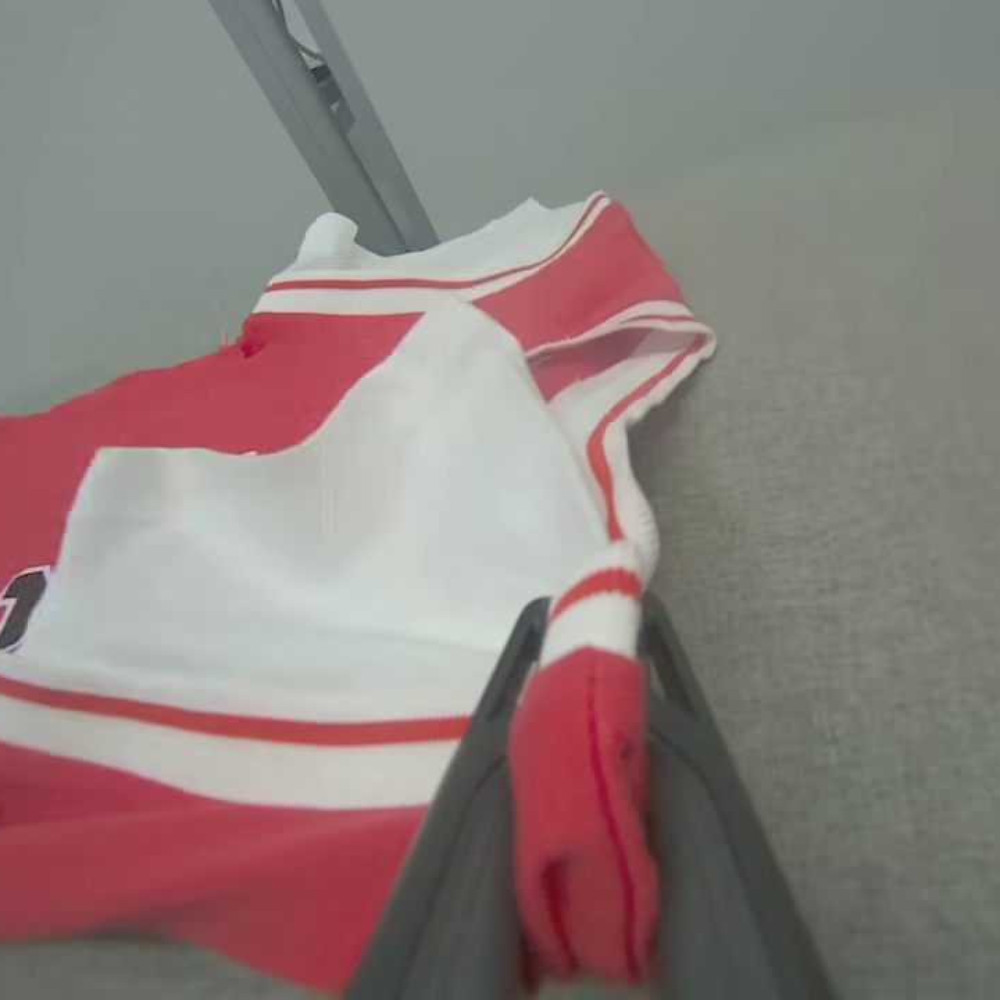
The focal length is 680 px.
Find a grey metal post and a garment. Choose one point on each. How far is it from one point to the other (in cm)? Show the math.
Grey metal post: at (321, 110), depth ~ 52.9 cm
Garment: at (321, 556), depth ~ 16.4 cm
Gap across the image ~ 37.4 cm
Depth gap = 52.9 - 16.4 = 36.5 cm
Distance = sqrt(gap across the image**2 + depth gap**2) = sqrt(37.4**2 + 36.5**2) = 52.3 cm
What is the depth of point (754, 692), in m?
0.13
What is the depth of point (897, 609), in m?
0.13
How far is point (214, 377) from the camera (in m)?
0.27
